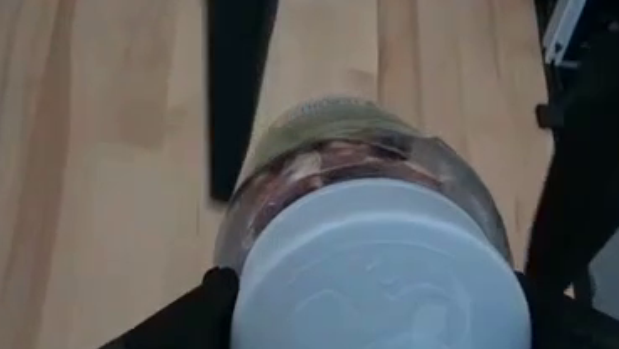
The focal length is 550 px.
(1) Checking: how far is the spot at pixel (371, 86) from my camera right now in inches? Round it.
Solution: 20 inches.
(2) Is the spot at pixel (559, 7) less than 39 inches away from where the picture was taken?
Solution: yes
(3) Judging from the image, how far is the spot at pixel (32, 101) from the spot at pixel (537, 247) in inches? Round it.
Solution: Approximately 15 inches.
(4) What's the depth of the spot at pixel (537, 247) in this frame in inches? Round it.
Solution: 5 inches, roughly.
(5) Looking at this photo, what's the depth of the spot at pixel (480, 212) in inches? Round it.
Solution: 4 inches from the camera.
